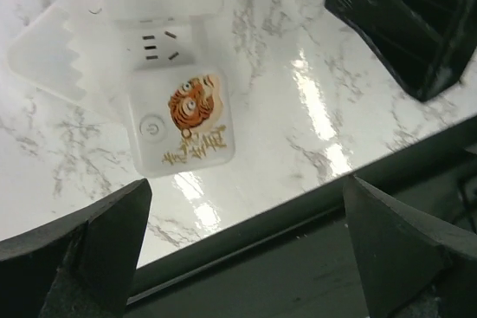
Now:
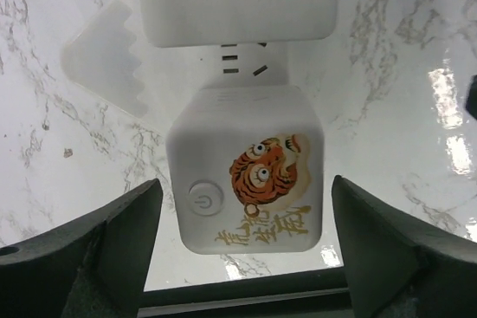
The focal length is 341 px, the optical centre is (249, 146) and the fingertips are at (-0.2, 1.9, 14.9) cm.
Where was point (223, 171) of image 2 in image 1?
[163, 106]
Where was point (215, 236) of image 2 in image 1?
[162, 158]
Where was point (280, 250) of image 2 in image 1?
[209, 165]
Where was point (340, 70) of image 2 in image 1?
[229, 58]
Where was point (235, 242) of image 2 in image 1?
[177, 161]
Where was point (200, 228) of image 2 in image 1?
[151, 153]
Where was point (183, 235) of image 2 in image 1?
[138, 162]
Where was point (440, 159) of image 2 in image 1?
[306, 113]
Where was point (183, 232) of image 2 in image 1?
[137, 160]
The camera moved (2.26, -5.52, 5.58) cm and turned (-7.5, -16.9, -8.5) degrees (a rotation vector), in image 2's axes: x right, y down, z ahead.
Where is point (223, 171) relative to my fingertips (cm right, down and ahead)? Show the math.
Same point in image 1: (163, 106)
Lens distortion: small
Corrected for the turn = (163, 106) rotated by (7.5, 16.9, 8.5) degrees = (274, 56)
Disparity in y = 56 − 171 = -115 px
Pixels from centre = 56 − 146 = -90 px
Depth = (focal length × move down − pixels from centre × move ahead) ÷ disparity = (341 × (-5.52) − (-90) × 5.58) ÷ (-115) = (-1882.32 − (-502.2)) ÷ (-115) = -1380.12 ÷ (-115) = 12.0 cm
Right of the camera = (x − centre x) × depth ÷ focal length = (223 − 249) × 12.0 ÷ 341 = -0.9 cm
Down from the camera = (y − centre y) × depth ÷ focal length = (171 − 146) × 12.0 ÷ 341 = 0.9 cm
From the fingertips = (right, down, depth) − fingertips = (-0.9, 0.9, 12.0) − (-0.2, 1.9, 14.9) = (-0.7, -1.0, -2.9) cm
Between the fingers? no
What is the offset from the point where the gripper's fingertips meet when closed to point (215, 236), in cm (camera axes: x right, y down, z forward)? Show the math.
Same point in image 1: (162, 158)
Lens distortion: small
Corrected for the turn = (162, 158) rotated by (7.5, 16.9, 8.5) degrees = (266, 108)
Disparity in y = 108 − 236 = -128 px
Pixels from centre = 108 − 146 = -38 px
Depth = (focal length × move down − pixels from centre × move ahead) ÷ disparity = (341 × (-5.52) − (-38) × 5.58) ÷ (-128) = (-1882.32 − (-212.04)) ÷ (-128) = -1670.28 ÷ (-128) = 13.0 cm
Right of the camera = (x − centre x) × depth ÷ focal length = (215 − 249) × 13.0 ÷ 341 = -1.3 cm
Down from the camera = (y − centre y) × depth ÷ focal length = (236 − 146) × 13.0 ÷ 341 = 3.4 cm
From the fingertips = (right, down, depth) − fingertips = (-1.3, 3.4, 13.0) − (-0.2, 1.9, 14.9) = (-1.1, 1.5, -1.9) cm
Between the fingers? yes
